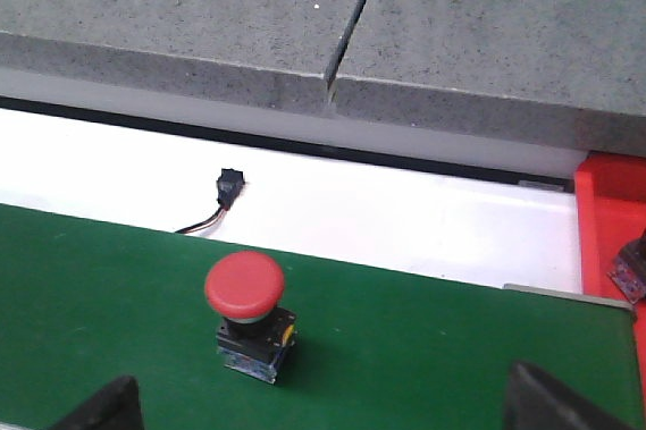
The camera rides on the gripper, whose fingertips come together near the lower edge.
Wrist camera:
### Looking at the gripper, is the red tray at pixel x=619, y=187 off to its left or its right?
Right

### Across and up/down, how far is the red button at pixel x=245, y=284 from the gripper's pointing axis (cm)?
3.6 cm to the left, 2.9 cm down

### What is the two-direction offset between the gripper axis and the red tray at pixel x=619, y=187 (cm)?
24.9 cm to the right, 3.9 cm down

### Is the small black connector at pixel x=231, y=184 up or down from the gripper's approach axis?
Down

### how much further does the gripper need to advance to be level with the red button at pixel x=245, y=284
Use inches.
5.3 in

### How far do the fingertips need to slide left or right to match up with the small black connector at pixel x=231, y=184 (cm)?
8.1 cm to the left

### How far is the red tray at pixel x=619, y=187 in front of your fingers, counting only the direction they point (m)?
0.371 m

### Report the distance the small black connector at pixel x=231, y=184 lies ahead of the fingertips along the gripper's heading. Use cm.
38.7 cm

